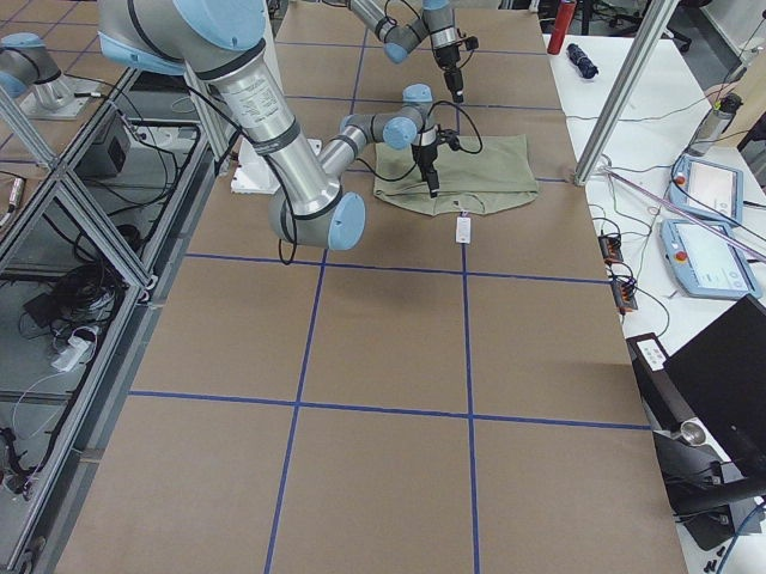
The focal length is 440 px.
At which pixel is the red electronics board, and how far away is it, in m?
(609, 245), 1.375 m
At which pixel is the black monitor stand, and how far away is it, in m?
(701, 489), 0.973 m
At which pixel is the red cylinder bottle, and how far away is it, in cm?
(564, 18), 197.9 cm
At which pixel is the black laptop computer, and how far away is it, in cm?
(715, 376), 88.3 cm
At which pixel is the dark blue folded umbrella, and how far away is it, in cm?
(577, 55), 203.9 cm
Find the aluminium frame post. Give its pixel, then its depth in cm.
(656, 22), 102.4 cm
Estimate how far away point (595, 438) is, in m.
0.98
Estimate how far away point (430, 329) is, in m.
1.13
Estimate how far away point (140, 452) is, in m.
0.96
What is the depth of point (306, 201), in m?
0.83
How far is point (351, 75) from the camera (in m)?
1.81
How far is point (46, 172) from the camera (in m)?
1.50
